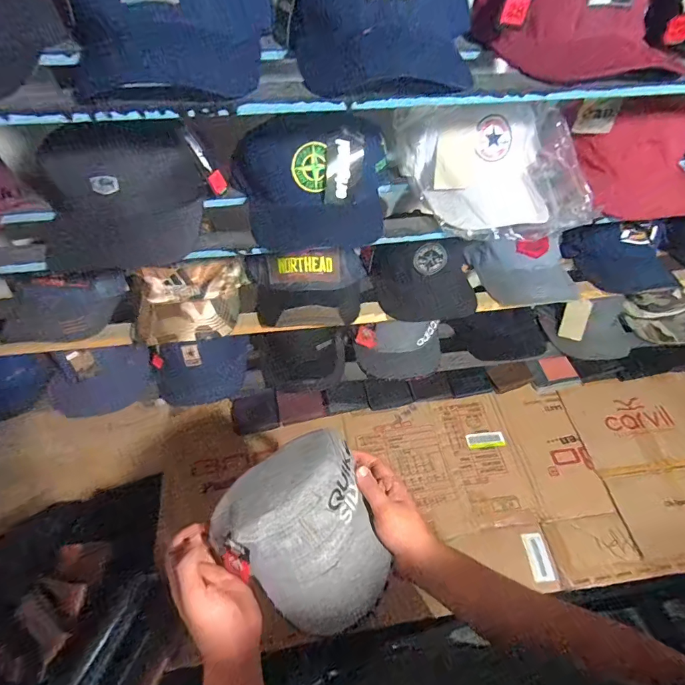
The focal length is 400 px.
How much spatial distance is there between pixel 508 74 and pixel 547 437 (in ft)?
2.742

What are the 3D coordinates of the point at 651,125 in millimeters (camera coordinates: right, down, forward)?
(389, -273, 504)

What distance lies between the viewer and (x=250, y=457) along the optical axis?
94.5 centimetres

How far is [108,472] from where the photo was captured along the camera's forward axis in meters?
1.144

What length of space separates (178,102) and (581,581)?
1.026 m

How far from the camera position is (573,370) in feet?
3.435

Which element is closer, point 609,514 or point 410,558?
point 410,558

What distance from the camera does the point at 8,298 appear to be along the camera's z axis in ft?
2.169

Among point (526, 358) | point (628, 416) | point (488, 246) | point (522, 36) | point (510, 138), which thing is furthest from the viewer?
point (628, 416)

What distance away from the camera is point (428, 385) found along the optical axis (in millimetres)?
1013

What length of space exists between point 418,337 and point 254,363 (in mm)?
346

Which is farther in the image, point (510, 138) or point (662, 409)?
point (662, 409)

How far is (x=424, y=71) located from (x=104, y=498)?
99.5 cm

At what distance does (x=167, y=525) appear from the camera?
2.747 ft

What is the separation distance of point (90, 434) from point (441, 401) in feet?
3.258

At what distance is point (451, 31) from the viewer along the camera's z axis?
0.415 meters

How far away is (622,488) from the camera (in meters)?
0.906

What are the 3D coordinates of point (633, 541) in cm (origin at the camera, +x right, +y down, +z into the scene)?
(60.7, 41.5, 83.5)

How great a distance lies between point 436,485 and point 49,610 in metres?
0.760

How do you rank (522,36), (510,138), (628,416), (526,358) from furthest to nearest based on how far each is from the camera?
(628,416) > (526,358) > (510,138) > (522,36)

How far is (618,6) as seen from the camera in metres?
0.384

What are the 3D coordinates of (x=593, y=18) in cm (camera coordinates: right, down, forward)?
(24.3, -31.4, 38.7)

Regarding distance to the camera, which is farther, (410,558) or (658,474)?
(658,474)
